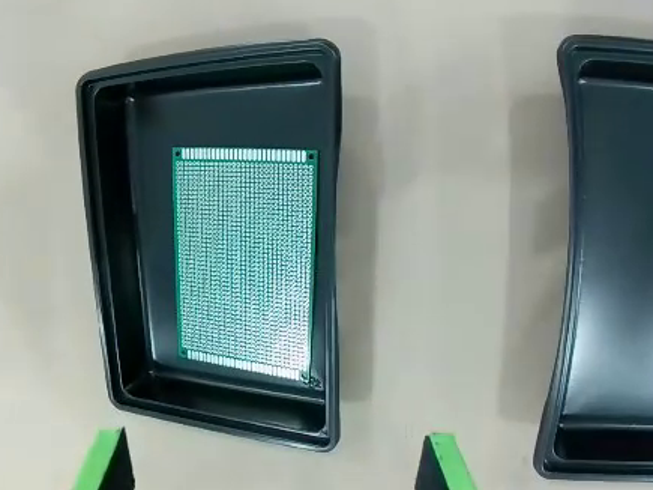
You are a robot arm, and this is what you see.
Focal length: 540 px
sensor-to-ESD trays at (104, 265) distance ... 27.2cm
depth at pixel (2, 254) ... 32.9cm
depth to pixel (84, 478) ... 10.4cm
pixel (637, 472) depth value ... 20.5cm
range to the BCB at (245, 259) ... 27.5cm
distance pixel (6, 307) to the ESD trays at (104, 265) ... 13.3cm
